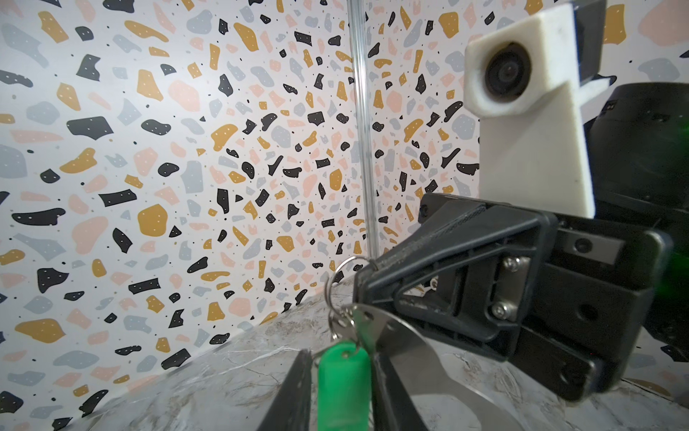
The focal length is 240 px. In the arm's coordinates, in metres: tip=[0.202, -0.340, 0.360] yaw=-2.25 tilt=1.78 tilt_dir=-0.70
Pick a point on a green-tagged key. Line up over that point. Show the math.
Green-tagged key: pixel (343, 388)
Where the gripper would land: (337, 366)
Error right in the image ~ 0.001 m
Error up in the image ~ -0.008 m
Image right, in the arm's axes = (cos(yaw), sin(yaw)) = (cos(-2.25), sin(-2.25)) = (-0.628, -0.778)
Image up, in the arm's axes = (-sin(yaw), cos(yaw)) = (0.778, -0.628)
Move = error right * image right + error up * image up = 0.001 * (-0.628, -0.778) + (-0.008) * (0.778, -0.628) = (-0.007, 0.004) m
Target = tip + move = (0.202, -0.340) + (-0.007, 0.004) = (0.195, -0.336) m
Distance to move = sqrt((-0.007)**2 + 0.004**2) = 0.008 m
Lined up to begin with (within 0.02 m)? 0.008 < 0.02, so yes
